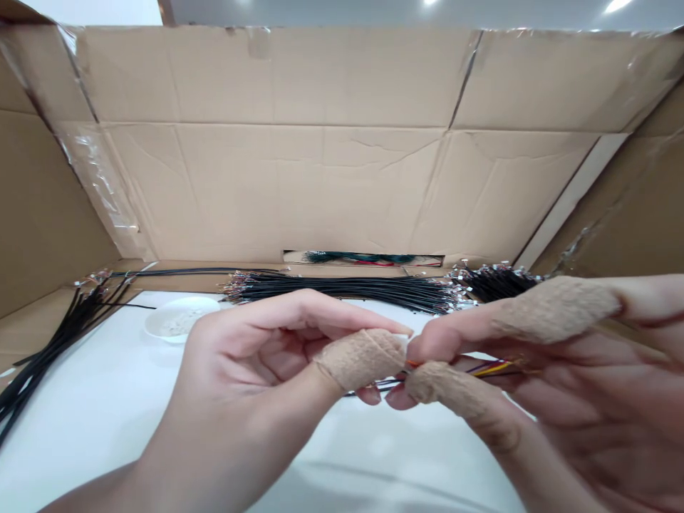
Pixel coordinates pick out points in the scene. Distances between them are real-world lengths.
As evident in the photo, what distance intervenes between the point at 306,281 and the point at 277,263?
0.19m

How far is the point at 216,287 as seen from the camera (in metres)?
0.50

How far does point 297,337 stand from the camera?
11.4 centimetres

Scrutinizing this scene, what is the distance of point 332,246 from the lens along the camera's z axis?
67.0 cm

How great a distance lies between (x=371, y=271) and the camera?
66.6cm

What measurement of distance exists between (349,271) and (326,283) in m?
0.14

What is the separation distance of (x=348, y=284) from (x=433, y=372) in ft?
1.47

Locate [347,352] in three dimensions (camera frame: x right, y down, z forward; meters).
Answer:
(0.002, 0.045, 0.082)

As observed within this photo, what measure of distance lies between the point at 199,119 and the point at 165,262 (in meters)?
0.51

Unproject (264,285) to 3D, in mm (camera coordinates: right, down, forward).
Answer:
(-169, 85, 482)

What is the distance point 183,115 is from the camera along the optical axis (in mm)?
413

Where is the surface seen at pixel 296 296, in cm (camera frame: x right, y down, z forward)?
(-1.9, 2.2, 9.2)

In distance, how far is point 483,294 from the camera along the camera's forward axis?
0.59 meters

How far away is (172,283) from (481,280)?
2.486 feet

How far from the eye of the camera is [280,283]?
0.50 m

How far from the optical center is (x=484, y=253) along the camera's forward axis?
0.72 m

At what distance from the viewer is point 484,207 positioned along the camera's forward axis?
627mm

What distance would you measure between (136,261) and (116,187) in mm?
278
